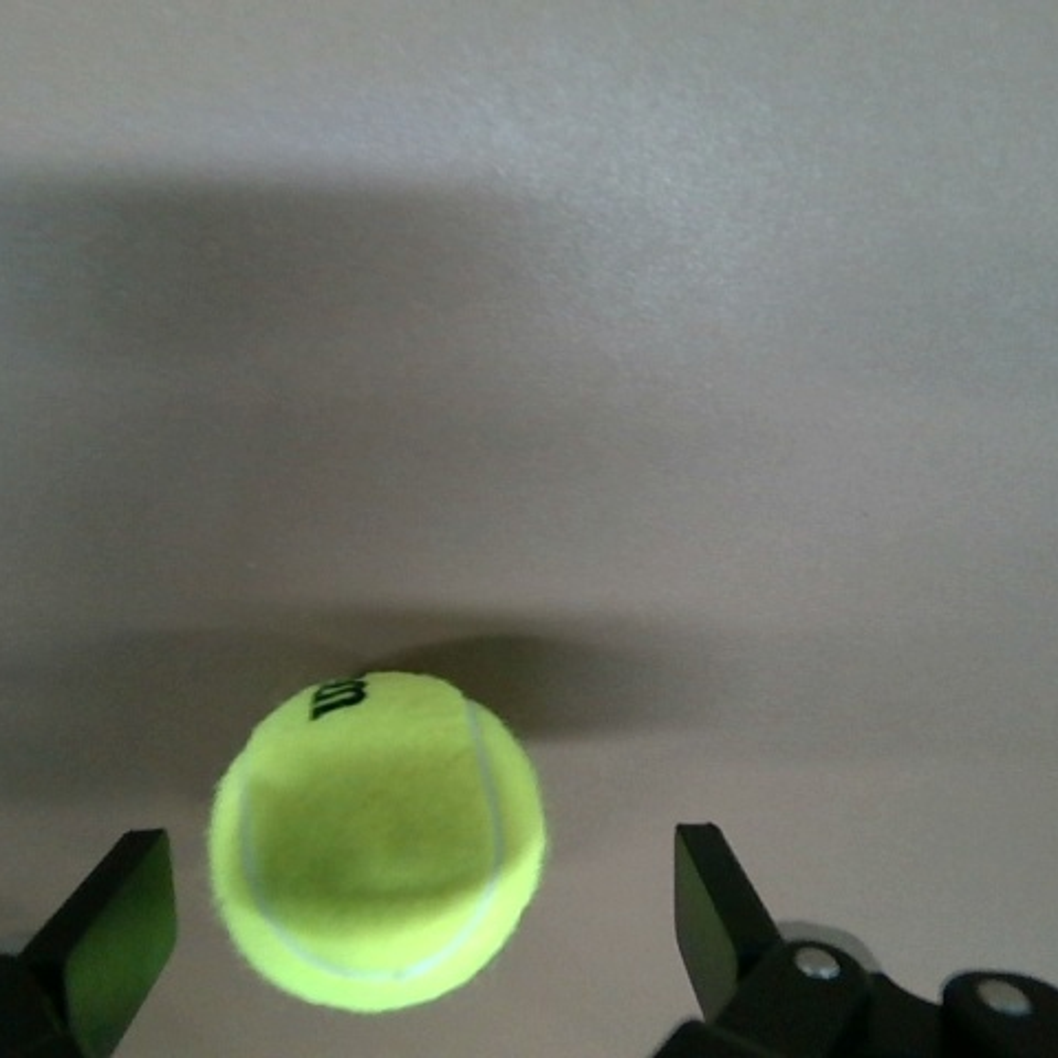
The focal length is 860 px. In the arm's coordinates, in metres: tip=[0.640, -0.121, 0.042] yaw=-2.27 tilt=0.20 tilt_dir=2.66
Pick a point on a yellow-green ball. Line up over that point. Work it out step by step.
Yellow-green ball: pixel (378, 843)
Going straight down, the gripper lands at: (425, 843)
Error right in the image ≈ -0.009 m
Error up in the image ≈ 0.007 m
Image right, in the arm's axes = (cos(yaw), sin(yaw)) = (cos(-2.27), sin(-2.27)) = (-0.644, -0.765)
Image up, in the arm's axes = (-sin(yaw), cos(yaw)) = (0.765, -0.644)
Move = error right × image right + error up × image up = -0.009 × (-0.644, -0.765) + 0.007 × (0.765, -0.644) = (0.011, 0.002) m
Goal = tip + move = (0.640, -0.121) + (0.011, 0.002) = (0.651, -0.119) m
Length of the move = √(0.011² + 0.002²) = 0.011 m
Lined up to begin with (within 0.02 m)? 0.011 < 0.02, so yes
